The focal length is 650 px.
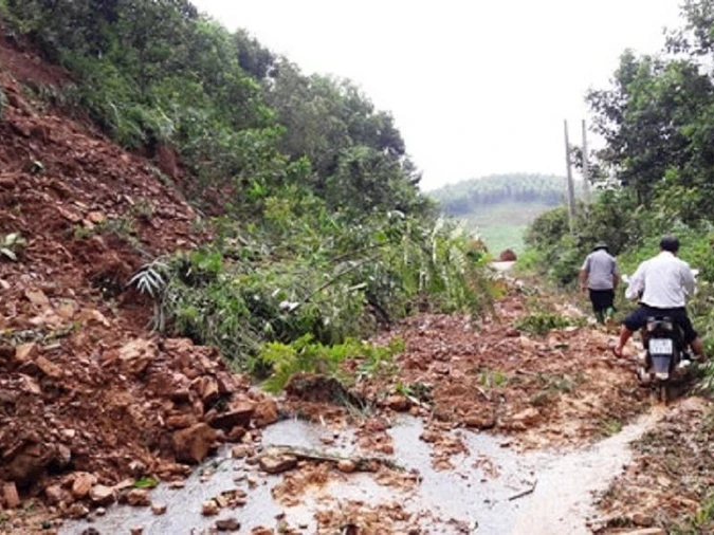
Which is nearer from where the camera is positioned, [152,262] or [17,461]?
[17,461]

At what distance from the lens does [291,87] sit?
19.0 m

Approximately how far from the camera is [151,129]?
10489mm

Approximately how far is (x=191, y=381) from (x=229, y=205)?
6841 mm

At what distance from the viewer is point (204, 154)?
450 inches

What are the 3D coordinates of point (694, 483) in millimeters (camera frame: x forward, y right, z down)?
(3278, 1672, 1073)

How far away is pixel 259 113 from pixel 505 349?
10637mm

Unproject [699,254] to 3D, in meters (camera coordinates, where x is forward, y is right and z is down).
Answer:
(9.61, 4.98, -0.19)

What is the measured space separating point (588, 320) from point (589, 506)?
18.5 feet

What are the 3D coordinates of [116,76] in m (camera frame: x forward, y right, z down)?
(11.18, -4.16, -3.30)

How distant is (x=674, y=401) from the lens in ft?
16.1

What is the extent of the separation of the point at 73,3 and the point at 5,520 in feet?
30.7

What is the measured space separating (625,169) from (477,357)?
41.8ft

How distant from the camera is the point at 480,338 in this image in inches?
259

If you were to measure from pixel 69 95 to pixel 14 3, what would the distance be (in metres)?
2.10

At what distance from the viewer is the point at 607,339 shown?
668 cm

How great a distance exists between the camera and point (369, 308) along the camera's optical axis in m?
7.68

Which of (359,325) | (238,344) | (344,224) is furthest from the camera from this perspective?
(344,224)

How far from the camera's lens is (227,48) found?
54.2 feet

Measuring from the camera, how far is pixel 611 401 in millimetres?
4799

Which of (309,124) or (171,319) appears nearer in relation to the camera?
(171,319)

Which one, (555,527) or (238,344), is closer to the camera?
(555,527)

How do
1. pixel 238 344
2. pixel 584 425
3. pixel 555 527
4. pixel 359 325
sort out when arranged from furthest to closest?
pixel 359 325 → pixel 238 344 → pixel 584 425 → pixel 555 527
